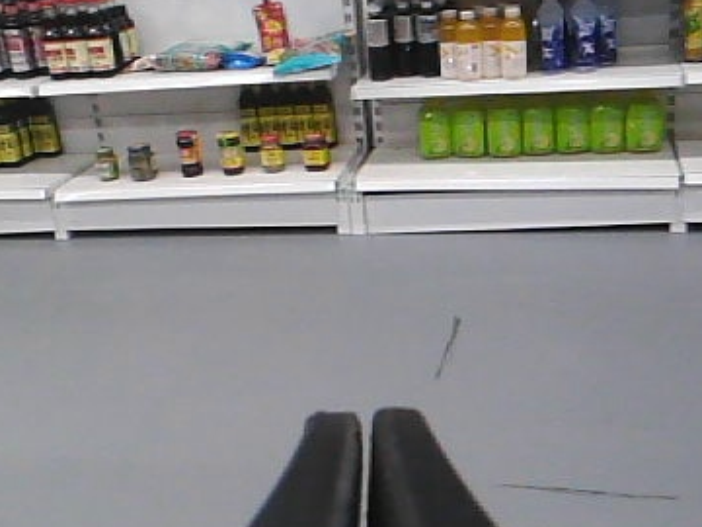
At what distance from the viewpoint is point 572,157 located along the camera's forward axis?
2.739 metres

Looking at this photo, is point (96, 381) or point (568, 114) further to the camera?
point (568, 114)

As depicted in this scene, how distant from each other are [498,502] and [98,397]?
89.5cm

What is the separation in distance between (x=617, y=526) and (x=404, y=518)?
1.536 meters

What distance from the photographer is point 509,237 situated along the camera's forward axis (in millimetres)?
2630

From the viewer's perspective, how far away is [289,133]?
2923 millimetres

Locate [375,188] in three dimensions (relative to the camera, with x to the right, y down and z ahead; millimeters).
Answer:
(65, -209, 2685)

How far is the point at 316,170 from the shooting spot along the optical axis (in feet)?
9.281

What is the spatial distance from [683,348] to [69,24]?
6.254 feet

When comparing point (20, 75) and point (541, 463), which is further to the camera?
point (20, 75)

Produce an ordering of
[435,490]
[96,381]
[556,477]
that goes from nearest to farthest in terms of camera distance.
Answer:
[435,490], [556,477], [96,381]

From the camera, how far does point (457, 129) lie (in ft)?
9.083

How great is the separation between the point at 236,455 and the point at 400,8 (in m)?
1.410

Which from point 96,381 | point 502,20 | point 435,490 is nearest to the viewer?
point 435,490

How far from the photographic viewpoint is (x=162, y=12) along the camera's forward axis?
3.034 meters

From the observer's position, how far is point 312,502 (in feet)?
0.307

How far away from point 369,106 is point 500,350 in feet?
3.818

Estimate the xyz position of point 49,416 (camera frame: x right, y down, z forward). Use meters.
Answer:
(-0.615, 0.312, 1.993)

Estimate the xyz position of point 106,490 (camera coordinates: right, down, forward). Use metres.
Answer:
(-0.434, 0.403, 1.733)

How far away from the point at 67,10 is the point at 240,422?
150.0cm

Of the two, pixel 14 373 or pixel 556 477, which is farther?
pixel 14 373

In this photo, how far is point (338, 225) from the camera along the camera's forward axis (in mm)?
2755

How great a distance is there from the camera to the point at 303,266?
258.3 cm
